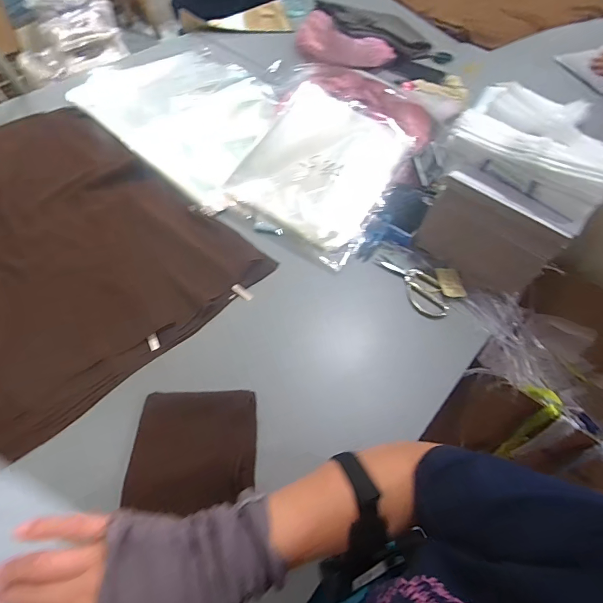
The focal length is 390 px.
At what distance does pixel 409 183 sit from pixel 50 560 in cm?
75.1

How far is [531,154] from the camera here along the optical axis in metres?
0.56

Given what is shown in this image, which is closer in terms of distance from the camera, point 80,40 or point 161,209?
point 161,209

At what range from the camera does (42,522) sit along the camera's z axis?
0.29m

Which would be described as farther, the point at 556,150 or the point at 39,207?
the point at 39,207

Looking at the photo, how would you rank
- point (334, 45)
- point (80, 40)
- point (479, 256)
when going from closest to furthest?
1. point (479, 256)
2. point (334, 45)
3. point (80, 40)

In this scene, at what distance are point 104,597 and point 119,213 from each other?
0.60m

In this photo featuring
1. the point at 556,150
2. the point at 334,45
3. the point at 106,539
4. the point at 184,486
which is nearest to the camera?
the point at 106,539

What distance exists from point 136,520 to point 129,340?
0.34 meters

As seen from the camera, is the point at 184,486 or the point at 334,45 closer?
the point at 184,486

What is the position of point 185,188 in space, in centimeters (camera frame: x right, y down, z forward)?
(-23.1, -22.5, 76.7)

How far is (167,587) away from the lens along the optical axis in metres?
0.29

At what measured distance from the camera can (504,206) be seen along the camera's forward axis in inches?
23.09

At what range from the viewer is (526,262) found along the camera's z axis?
0.62 metres

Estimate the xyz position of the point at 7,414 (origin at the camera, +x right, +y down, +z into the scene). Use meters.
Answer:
(-0.386, 0.149, 0.508)

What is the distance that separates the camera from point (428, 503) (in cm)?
32.6

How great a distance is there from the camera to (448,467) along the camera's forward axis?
0.32m

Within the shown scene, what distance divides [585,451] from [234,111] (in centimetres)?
101.2

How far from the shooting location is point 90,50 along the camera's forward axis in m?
1.19

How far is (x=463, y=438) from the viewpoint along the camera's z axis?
0.86 metres

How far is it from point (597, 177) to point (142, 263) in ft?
2.30

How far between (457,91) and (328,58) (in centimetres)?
36.5

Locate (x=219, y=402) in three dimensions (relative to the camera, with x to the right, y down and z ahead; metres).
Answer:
(-0.115, 0.140, 0.539)
